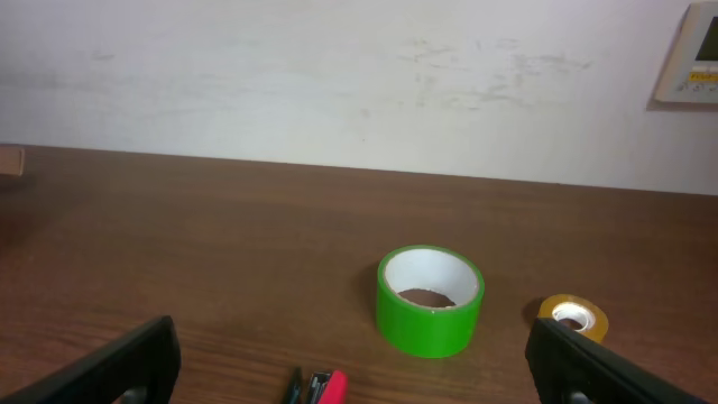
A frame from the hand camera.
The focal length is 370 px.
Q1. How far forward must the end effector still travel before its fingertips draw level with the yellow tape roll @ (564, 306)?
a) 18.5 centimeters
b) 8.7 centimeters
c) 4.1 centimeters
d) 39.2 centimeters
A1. a

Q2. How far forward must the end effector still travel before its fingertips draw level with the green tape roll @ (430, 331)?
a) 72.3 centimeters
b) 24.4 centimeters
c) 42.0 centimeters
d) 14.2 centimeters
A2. d

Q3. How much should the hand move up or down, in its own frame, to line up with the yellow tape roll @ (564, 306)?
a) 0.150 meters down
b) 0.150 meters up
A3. a

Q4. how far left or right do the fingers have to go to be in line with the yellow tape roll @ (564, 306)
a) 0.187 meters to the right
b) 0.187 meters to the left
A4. a

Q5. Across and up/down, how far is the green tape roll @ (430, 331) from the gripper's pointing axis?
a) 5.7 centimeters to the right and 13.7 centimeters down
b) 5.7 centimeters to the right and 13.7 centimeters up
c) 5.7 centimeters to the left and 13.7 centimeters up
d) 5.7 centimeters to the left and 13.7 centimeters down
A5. a

